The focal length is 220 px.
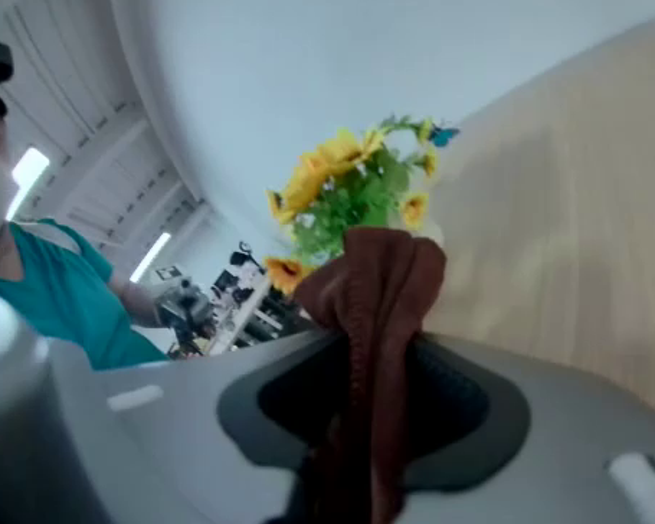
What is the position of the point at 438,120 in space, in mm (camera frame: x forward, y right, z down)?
(414, 260, -346)

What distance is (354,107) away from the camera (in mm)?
541

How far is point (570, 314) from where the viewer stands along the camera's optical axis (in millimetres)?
71

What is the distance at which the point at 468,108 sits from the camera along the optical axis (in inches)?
13.37

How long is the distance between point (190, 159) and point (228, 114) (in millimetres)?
1516

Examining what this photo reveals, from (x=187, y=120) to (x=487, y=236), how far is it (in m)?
1.95

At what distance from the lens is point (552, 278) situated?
0.09 m

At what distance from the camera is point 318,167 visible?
16.8 cm

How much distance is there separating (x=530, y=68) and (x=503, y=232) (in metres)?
0.38

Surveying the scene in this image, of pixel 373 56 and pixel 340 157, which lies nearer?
pixel 340 157

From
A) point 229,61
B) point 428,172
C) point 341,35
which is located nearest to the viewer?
point 428,172

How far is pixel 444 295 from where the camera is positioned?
0.17m

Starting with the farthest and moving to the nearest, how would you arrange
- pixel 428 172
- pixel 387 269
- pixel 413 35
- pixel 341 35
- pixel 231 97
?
pixel 231 97 → pixel 341 35 → pixel 413 35 → pixel 428 172 → pixel 387 269

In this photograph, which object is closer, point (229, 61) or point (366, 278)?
point (366, 278)

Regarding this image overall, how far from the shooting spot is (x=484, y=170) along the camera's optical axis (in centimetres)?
21.2

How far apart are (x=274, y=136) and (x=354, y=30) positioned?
0.64 metres

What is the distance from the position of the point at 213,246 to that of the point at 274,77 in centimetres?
335.2

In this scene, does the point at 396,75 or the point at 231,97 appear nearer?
the point at 396,75

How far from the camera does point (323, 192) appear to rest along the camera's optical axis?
0.17 m

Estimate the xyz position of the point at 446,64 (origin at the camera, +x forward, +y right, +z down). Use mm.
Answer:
(290, 226, -404)

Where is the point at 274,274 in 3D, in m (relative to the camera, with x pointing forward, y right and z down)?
(0.141, -0.034, 0.008)

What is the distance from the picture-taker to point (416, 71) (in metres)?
0.34

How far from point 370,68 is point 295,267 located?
55.4 centimetres
